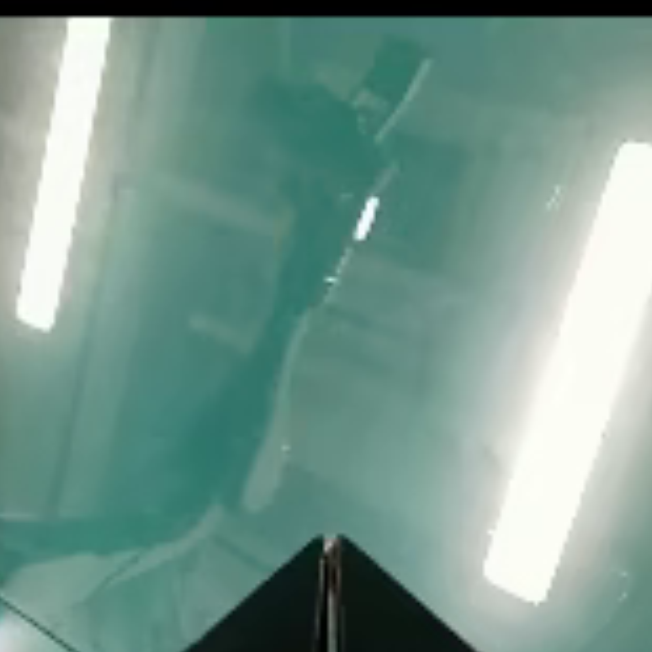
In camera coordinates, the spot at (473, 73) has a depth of 41.5 cm.
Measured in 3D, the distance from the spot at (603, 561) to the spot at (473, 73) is 20.7 cm.
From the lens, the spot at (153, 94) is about 50.7 cm away.
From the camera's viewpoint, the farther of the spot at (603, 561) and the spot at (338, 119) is the spot at (338, 119).
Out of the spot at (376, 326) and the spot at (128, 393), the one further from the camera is the spot at (128, 393).
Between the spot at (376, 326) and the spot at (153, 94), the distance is 17.7 cm.
